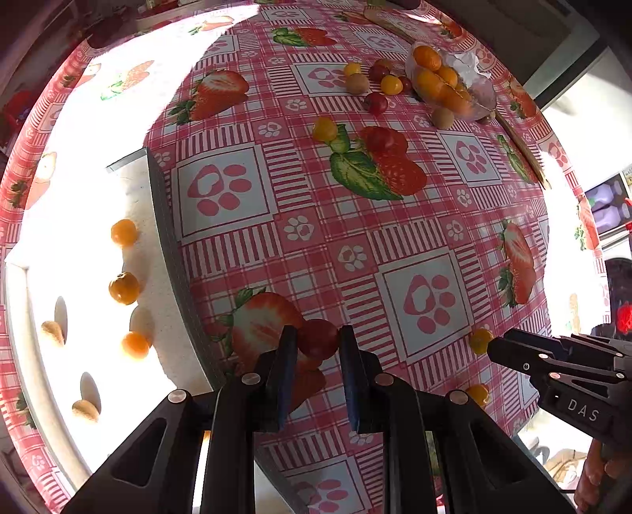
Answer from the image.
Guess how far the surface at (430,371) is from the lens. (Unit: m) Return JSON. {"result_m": 0.155}
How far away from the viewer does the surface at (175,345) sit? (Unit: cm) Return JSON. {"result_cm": 13.0}
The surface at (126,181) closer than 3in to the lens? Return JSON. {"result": false}
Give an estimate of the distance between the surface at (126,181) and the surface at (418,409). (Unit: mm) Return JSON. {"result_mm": 218}
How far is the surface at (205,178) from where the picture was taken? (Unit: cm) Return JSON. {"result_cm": 15.8}
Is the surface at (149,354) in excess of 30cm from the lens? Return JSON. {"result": false}
